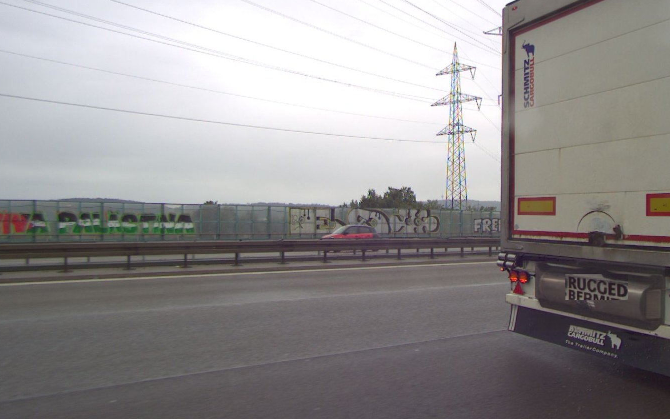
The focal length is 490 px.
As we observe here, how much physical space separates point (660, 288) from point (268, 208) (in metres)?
32.8

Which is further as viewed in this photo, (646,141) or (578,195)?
(578,195)

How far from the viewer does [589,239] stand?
3.40 meters

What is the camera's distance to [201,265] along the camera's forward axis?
41.3 ft

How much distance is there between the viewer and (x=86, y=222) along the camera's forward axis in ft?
100

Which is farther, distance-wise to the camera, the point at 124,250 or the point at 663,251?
the point at 124,250

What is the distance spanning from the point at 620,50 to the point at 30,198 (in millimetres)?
32311

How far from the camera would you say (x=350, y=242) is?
15.2 meters

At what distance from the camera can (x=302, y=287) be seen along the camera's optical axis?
9.25 metres

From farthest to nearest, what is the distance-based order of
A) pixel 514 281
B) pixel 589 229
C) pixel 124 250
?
pixel 124 250, pixel 514 281, pixel 589 229

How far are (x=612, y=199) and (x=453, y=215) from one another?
1624mm

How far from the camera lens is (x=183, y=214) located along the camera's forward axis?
3276cm

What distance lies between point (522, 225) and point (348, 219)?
1337 inches

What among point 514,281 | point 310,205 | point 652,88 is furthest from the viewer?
point 310,205

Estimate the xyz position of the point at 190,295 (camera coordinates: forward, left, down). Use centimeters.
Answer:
(833, 235, 137)

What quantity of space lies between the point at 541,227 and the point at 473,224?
751 mm

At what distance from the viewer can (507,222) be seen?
396 centimetres

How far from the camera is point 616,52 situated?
3.25 metres

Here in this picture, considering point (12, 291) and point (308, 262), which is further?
point (308, 262)

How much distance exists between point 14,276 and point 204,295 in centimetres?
498

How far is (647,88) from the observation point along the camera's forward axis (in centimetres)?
313

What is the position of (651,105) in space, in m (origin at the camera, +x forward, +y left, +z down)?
(3.12, -2.12, -0.67)

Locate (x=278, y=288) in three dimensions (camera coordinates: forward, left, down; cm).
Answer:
(902, 101, 137)
